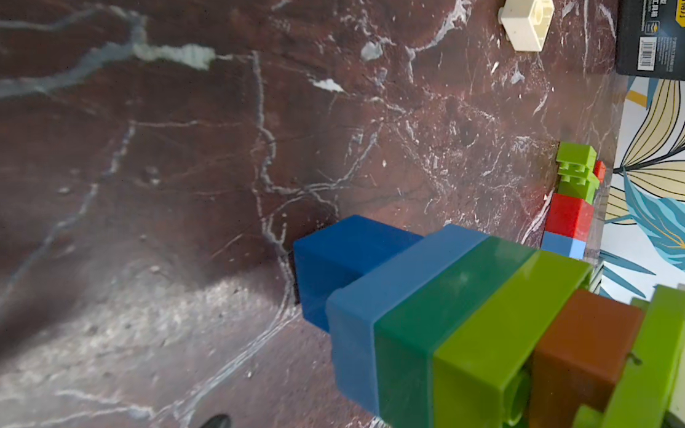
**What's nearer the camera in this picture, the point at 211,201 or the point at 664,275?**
the point at 211,201

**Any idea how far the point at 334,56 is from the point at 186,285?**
9.0 centimetres

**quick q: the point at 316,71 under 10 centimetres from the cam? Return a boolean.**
false

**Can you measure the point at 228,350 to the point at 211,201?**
5.1 centimetres

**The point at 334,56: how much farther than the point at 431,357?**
6.4 centimetres

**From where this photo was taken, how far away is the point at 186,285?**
14.3 centimetres

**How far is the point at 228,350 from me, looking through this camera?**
15.9 centimetres

